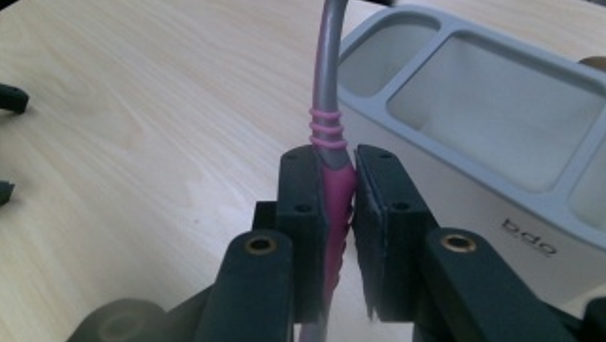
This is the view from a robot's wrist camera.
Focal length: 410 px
Comparing the pink toothbrush @ (332, 119) and the point at (433, 59), the smaller distance from the camera belongs to the pink toothbrush @ (332, 119).
Comparing the point at (409, 164) and the point at (563, 205), the smaller distance from the camera belongs to the point at (563, 205).
Comparing the point at (270, 29) and the point at (527, 134), the smaller distance from the camera belongs to the point at (527, 134).
Comparing the point at (550, 179) and the point at (527, 34), the smaller distance from the camera belongs to the point at (550, 179).
